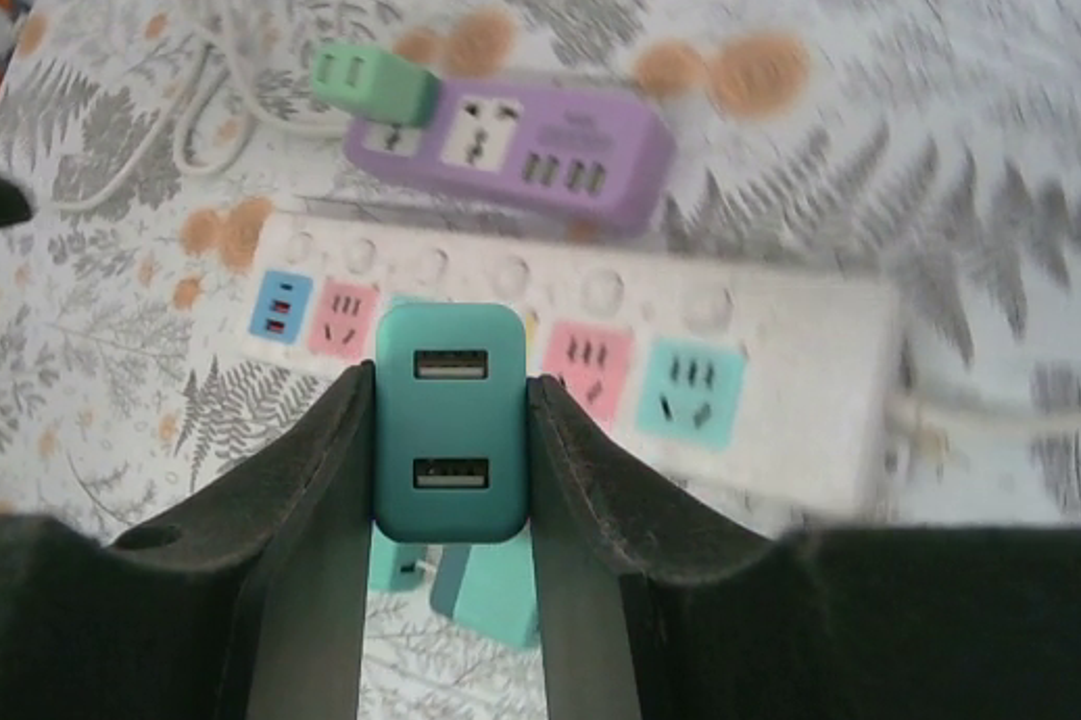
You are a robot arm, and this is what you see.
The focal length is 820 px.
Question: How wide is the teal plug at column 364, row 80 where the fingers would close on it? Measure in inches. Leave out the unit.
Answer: 1.2

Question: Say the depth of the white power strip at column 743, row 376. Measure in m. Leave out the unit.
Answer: 0.282

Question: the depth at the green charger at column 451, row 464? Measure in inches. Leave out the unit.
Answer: 5.3

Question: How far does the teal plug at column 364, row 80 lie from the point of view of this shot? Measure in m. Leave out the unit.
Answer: 0.353

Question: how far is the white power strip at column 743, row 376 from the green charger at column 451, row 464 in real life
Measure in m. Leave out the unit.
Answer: 0.177

